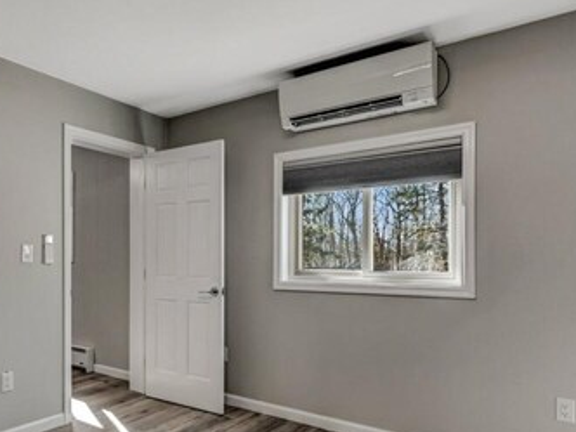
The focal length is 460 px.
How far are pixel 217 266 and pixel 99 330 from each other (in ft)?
5.62

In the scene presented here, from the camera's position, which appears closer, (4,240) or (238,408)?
(4,240)

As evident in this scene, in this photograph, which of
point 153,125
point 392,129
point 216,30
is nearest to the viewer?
point 216,30

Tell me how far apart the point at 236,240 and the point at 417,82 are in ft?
5.40

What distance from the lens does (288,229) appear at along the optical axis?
11.7 ft

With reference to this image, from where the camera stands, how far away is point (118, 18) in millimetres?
2382

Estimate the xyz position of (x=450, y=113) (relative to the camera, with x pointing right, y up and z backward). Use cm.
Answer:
(90, 58, -301)

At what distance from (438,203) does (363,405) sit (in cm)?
138

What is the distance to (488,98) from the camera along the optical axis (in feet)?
9.64

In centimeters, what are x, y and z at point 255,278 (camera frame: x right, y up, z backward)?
(-27, -49, -355)

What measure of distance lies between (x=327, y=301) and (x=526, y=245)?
119cm

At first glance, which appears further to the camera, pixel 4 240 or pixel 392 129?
pixel 392 129

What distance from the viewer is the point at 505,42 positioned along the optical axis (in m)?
2.92

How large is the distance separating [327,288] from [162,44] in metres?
1.89

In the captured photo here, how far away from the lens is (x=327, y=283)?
10.8ft

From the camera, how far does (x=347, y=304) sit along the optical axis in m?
3.21

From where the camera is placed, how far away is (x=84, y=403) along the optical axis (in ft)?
10.9

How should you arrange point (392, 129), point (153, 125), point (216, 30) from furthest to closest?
point (153, 125) > point (392, 129) > point (216, 30)

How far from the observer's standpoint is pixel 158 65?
2.97 meters

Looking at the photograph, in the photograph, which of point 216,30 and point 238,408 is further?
point 238,408

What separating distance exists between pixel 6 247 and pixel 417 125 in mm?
2661

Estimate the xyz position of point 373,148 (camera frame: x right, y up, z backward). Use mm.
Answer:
(510, 418, -3197)

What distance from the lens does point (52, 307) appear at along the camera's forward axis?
2.90 metres
